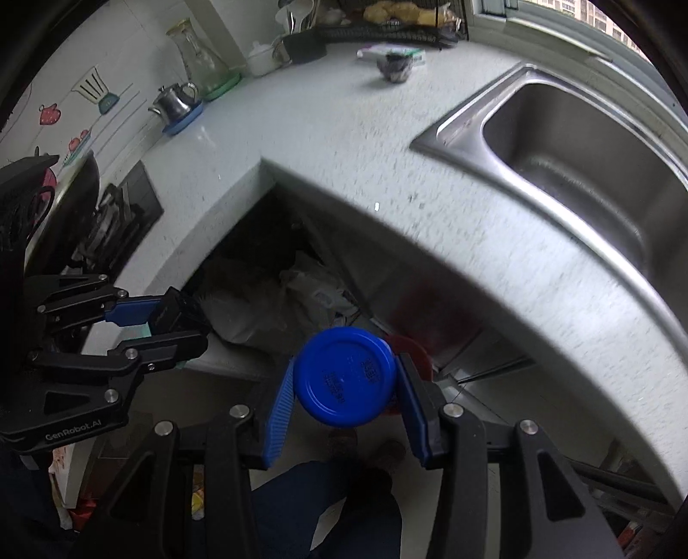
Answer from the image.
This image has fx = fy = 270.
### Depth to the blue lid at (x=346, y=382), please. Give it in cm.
10.5 cm

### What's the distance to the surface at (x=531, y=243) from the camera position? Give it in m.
0.161 m

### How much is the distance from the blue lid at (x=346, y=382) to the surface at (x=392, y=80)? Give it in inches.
15.5 in

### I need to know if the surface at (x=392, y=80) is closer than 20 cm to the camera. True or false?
False

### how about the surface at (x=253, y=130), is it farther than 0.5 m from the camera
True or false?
False

